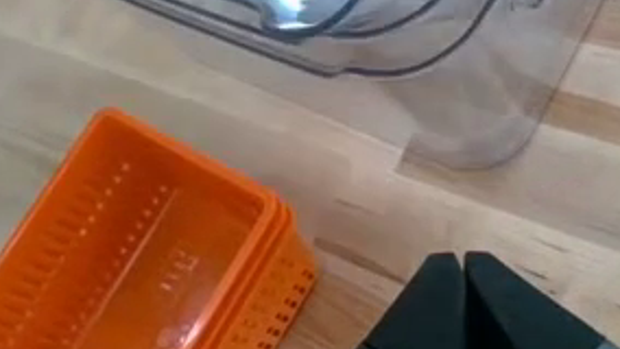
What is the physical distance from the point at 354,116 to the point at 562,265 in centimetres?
12.8

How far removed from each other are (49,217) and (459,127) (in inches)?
7.39

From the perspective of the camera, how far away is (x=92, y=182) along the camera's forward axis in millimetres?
339

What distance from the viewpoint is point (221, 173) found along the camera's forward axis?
28.7 centimetres

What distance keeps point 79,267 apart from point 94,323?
3.2 cm

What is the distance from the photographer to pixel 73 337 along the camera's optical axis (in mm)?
362

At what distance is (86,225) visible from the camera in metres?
0.345

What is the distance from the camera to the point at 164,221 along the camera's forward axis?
0.368 m

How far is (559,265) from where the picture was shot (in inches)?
11.08

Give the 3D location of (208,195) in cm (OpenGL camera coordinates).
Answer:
(-4.7, -1.0, -34.5)

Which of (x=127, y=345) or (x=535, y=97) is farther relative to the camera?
(x=127, y=345)

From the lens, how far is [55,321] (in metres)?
0.353

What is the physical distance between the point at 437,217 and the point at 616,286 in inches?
3.24

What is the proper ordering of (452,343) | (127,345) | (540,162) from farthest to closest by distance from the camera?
(127,345), (540,162), (452,343)

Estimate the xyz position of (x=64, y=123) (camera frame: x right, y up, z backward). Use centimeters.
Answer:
(-14.7, 3.1, -44.8)

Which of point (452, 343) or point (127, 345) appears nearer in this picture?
point (452, 343)

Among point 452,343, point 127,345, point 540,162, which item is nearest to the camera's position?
point 452,343

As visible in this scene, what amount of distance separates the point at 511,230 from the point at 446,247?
0.098 ft

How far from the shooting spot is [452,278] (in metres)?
0.091

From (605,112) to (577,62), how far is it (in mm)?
29

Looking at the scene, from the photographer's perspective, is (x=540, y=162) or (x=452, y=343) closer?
(x=452, y=343)

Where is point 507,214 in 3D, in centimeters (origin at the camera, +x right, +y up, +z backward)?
(8.7, -1.8, -29.9)

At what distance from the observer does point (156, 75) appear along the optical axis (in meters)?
0.430
